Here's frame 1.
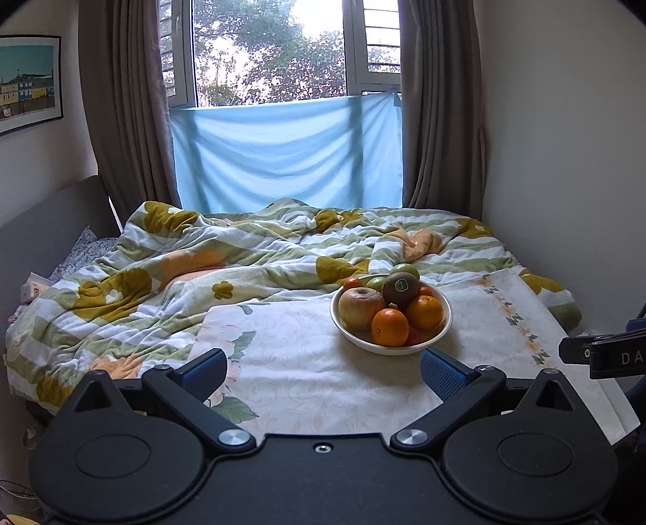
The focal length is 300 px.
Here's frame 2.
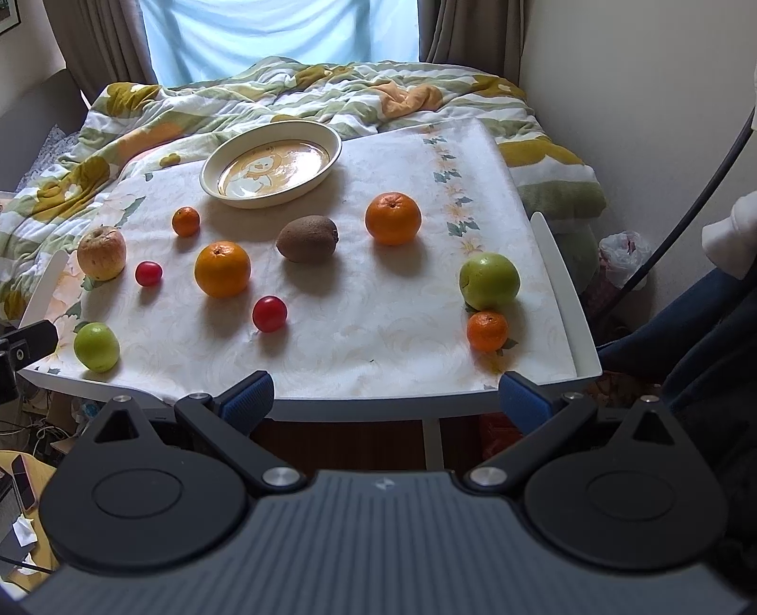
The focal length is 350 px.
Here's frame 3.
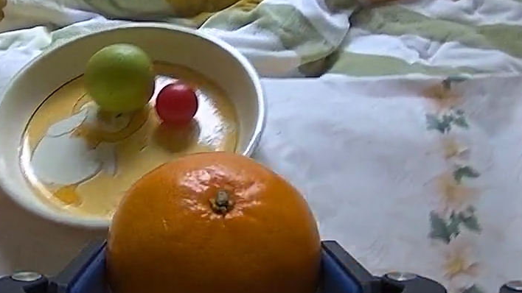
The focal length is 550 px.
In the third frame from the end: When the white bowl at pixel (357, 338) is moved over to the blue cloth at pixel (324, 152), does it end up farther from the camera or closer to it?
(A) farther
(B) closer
A
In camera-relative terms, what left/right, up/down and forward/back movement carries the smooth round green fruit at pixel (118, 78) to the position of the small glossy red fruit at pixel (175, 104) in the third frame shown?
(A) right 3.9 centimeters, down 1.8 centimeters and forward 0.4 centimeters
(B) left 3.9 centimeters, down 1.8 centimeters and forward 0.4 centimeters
A
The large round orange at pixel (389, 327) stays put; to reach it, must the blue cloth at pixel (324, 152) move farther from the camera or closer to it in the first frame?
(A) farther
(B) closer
B
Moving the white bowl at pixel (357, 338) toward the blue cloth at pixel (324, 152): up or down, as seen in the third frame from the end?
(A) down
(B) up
B
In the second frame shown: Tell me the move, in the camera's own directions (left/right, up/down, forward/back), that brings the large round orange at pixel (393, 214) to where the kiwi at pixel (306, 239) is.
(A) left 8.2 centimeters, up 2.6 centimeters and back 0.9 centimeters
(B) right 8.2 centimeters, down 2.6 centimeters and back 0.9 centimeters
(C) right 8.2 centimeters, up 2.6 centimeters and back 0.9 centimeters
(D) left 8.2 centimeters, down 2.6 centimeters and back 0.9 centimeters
D
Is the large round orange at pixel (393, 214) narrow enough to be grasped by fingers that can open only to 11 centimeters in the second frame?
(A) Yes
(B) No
A
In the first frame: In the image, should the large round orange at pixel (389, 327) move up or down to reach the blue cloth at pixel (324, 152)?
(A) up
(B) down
A
